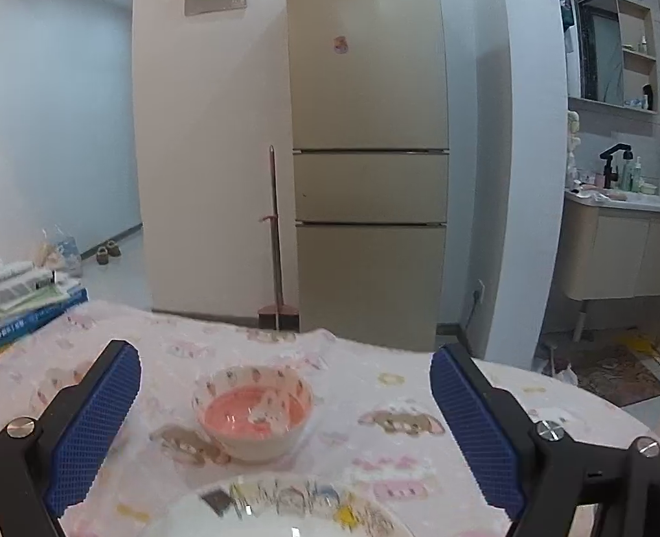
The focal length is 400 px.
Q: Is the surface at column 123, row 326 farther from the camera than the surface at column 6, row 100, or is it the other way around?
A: the surface at column 6, row 100
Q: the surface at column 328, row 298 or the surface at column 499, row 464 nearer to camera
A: the surface at column 499, row 464
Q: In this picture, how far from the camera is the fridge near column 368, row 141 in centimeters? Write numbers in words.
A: one hundred twenty-four centimetres
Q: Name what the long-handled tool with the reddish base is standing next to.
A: It is standing next to the fridge.
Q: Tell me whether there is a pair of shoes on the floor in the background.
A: Yes, there is a pair of shoes on the floor at the left, near the wall.
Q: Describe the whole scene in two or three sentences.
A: A table with a pale pink patterned cover stands in a home, holding a pink and white bowl, a plate with cartoon drawings and a stack of papers or books. Behind it are a tall beige fridge and a long-handled tool leaning on the wall, with a washbasin area to the right. Two dark gripper fingers with blue pads reach in from the bottom corners.
